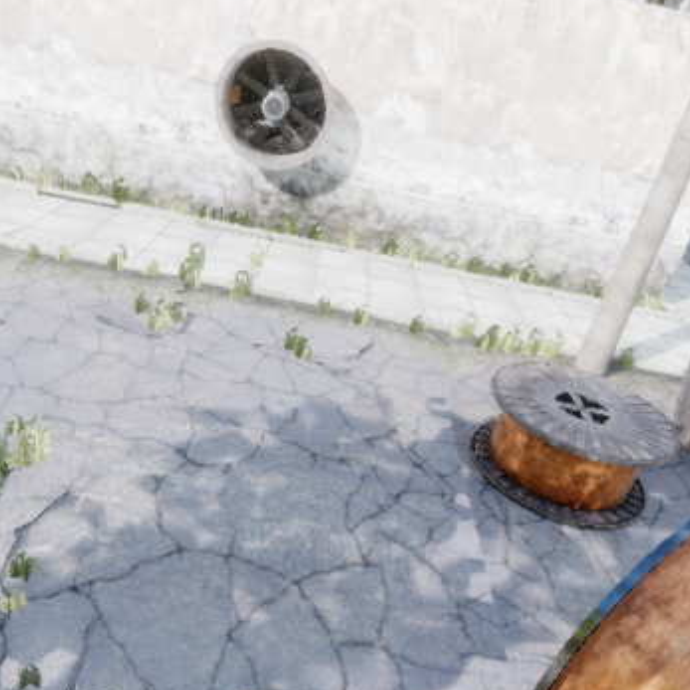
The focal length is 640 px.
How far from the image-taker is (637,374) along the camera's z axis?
10.6 metres

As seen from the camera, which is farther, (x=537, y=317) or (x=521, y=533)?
(x=537, y=317)

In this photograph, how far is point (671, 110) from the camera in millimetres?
12758

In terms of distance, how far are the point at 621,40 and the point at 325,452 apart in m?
10.2

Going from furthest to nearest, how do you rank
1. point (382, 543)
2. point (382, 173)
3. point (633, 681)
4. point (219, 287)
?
point (382, 173) → point (219, 287) → point (382, 543) → point (633, 681)

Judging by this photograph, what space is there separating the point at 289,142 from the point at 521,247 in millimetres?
5379

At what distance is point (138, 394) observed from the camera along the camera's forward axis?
7.13 meters

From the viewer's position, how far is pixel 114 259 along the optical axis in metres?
10.1

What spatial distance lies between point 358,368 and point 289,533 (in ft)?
11.7

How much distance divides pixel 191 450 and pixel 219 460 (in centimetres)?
31

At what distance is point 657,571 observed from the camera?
3.15 metres

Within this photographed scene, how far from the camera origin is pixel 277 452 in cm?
666

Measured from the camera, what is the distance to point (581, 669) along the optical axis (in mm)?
3092

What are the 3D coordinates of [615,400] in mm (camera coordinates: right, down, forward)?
(3166, 674, 7409)

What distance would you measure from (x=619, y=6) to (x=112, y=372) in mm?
11019

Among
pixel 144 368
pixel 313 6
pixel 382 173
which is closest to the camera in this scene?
pixel 144 368

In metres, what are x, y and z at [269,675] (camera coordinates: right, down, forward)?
(-0.53, 2.31, 4.26)

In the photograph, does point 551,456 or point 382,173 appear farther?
point 382,173

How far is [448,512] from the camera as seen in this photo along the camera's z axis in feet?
20.7

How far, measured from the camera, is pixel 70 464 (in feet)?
19.2

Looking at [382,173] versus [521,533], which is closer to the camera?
[521,533]

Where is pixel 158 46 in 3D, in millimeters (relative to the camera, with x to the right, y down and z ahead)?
(-3504, -5534, 12465)

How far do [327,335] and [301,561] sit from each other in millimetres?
4616
